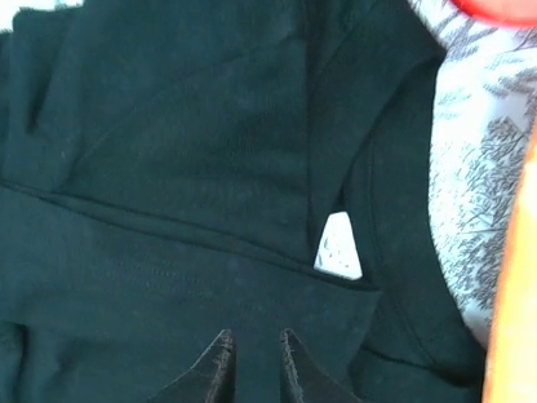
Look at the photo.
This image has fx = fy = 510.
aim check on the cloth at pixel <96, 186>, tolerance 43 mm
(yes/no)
No

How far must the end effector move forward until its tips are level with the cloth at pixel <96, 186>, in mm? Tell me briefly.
79 mm forward.

